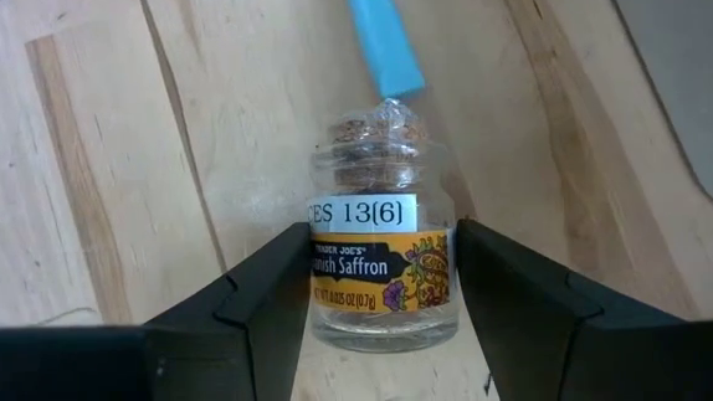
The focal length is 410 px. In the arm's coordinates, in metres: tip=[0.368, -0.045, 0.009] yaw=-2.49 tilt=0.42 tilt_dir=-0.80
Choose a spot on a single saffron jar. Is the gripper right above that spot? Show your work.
Single saffron jar: at (374, 258)
Where the gripper would land: (393, 243)
Offset right in the image: about -0.005 m
Offset up in the image: about -0.001 m
Image right, in the arm's axes = (cos(yaw), sin(yaw)) = (cos(-2.49), sin(-2.49)) = (-0.795, -0.606)
Image up, in the arm's axes = (-sin(yaw), cos(yaw)) = (0.606, -0.795)
Move = offset right * image right + offset up * image up = -0.005 * (-0.795, -0.606) + (-0.001) * (0.606, -0.795) = (0.003, 0.004) m
Target = tip + move = (0.368, -0.045) + (0.003, 0.004) = (0.371, -0.041) m
Length of the move = sqrt(0.003^2 + 0.004^2) = 0.005 m
Lined up (within 0.02 m)? 0.005 < 0.02, so yes
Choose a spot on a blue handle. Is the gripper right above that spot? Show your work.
Blue handle: at (379, 21)
Where the gripper would land: (393, 243)
Offset right in the image: about -0.003 m
Offset up in the image: about 0.065 m
Image right, in the arm's axes = (cos(yaw), sin(yaw)) = (cos(-2.49), sin(-2.49)) = (-0.795, -0.606)
Image up, in the arm's axes = (-sin(yaw), cos(yaw)) = (0.606, -0.795)
Move = offset right * image right + offset up * image up = -0.003 * (-0.795, -0.606) + 0.065 * (0.606, -0.795) = (0.042, -0.050) m
Target = tip + move = (0.368, -0.045) + (0.042, -0.050) = (0.410, -0.095) m
Length of the move = sqrt(0.042^2 + (-0.050)^2) = 0.065 m
Lined up (within 0.02 m)? 0.065 >= 0.02, so no
